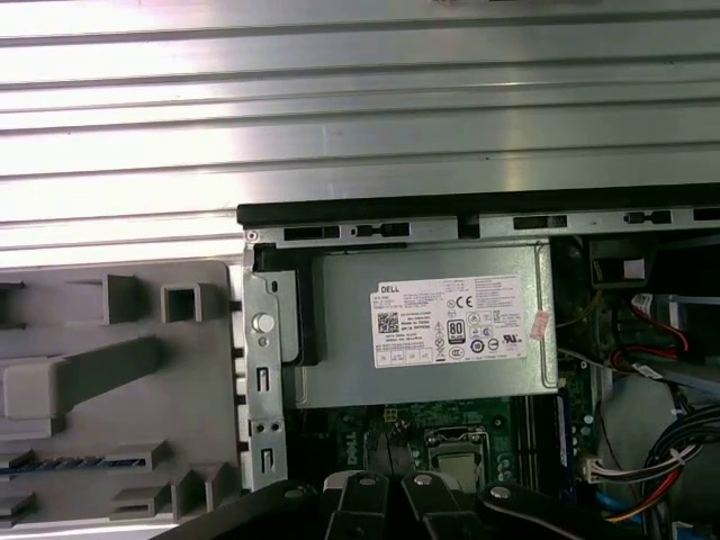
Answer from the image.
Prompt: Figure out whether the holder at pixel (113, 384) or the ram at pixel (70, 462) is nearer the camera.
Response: Closer: the holder

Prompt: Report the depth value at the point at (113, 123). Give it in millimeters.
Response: Roughly 381 mm from the viewpoint.

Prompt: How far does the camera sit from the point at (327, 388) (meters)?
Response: Approximately 0.222 m.

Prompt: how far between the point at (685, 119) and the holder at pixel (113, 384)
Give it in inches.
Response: Somewhere around 20.3 in.

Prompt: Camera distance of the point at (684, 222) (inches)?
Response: 8.7 in.

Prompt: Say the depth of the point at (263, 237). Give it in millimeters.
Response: Maybe 215 mm.

